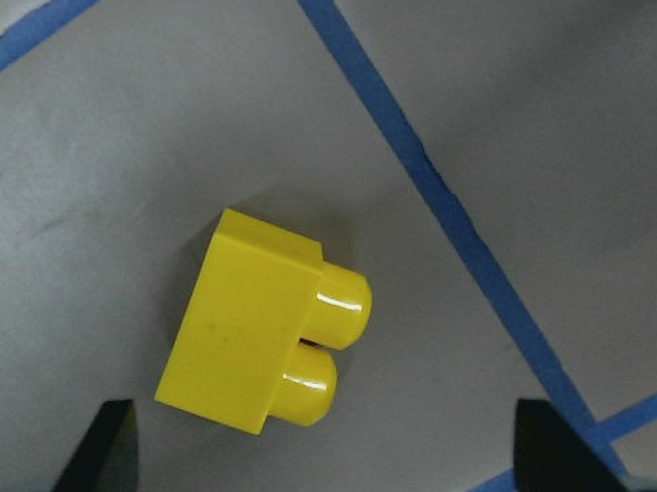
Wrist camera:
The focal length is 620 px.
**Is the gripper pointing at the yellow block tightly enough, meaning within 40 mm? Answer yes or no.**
yes

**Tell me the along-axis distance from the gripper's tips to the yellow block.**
39 mm

